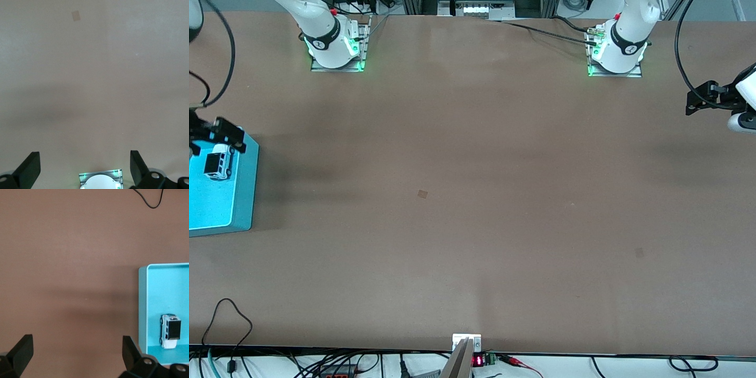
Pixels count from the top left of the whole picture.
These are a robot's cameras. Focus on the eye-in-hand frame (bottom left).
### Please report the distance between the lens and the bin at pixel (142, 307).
50.6 cm

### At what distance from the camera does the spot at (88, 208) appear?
51.7 cm

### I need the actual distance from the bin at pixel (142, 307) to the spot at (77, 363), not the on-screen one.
32.6 cm

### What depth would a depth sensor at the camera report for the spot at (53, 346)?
56.7 cm

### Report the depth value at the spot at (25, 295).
54.2 cm

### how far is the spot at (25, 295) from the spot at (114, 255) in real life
35.2 cm

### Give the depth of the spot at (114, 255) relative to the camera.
53.8 cm

